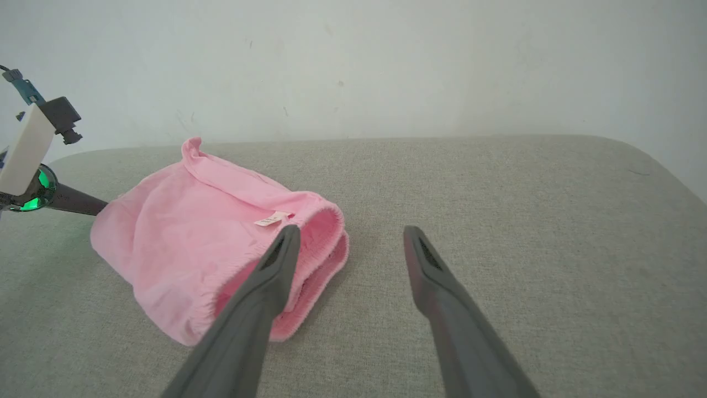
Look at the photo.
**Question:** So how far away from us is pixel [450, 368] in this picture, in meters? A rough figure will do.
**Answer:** The camera is 0.07 m from pixel [450, 368].

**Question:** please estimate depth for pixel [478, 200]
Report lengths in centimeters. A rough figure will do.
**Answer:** Looks like 28 cm.

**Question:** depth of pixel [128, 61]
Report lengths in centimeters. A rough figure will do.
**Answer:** The depth is 54 cm.

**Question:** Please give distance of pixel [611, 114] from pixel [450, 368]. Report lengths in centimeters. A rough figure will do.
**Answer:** I get 61 cm.

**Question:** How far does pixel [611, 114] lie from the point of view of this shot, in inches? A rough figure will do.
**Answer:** 18 in from the camera.

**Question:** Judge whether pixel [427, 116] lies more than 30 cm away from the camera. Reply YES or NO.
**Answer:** YES

